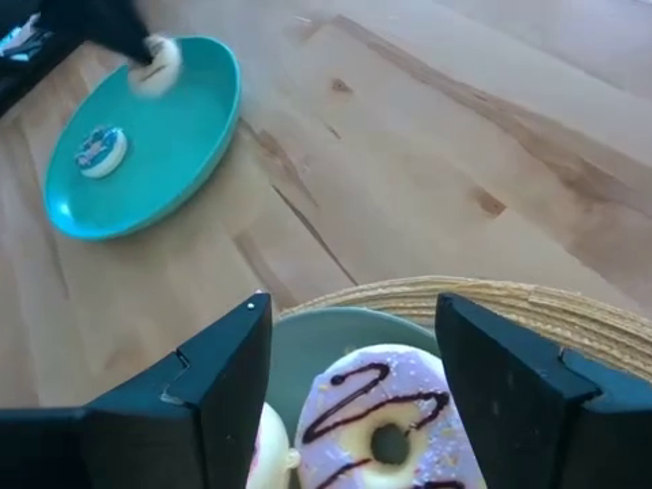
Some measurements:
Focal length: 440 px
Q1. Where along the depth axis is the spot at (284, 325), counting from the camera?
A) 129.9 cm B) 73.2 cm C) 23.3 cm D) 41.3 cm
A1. C) 23.3 cm

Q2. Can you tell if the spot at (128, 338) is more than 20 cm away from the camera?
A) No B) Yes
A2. B) Yes

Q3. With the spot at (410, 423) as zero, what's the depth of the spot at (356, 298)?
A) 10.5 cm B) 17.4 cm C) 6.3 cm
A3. C) 6.3 cm

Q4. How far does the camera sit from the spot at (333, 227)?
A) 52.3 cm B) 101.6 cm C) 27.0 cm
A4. C) 27.0 cm

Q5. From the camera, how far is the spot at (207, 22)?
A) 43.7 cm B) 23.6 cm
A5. A) 43.7 cm

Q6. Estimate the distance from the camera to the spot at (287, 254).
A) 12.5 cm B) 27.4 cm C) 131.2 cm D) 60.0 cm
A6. B) 27.4 cm

